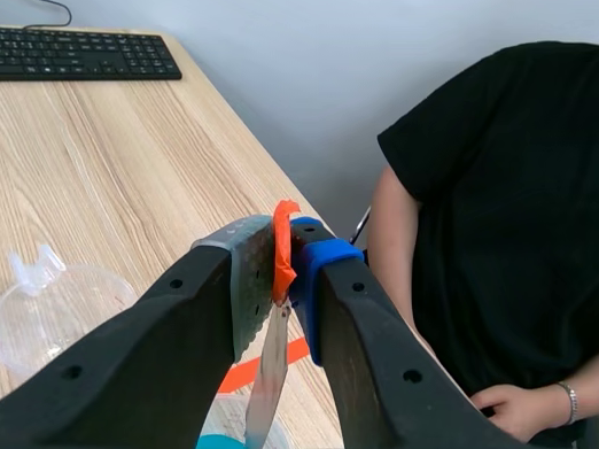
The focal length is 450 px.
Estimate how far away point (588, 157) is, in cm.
56.9
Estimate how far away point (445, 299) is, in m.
0.67
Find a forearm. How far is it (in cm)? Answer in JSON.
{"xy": [394, 214], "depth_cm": 73.0}
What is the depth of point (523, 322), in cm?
64.1
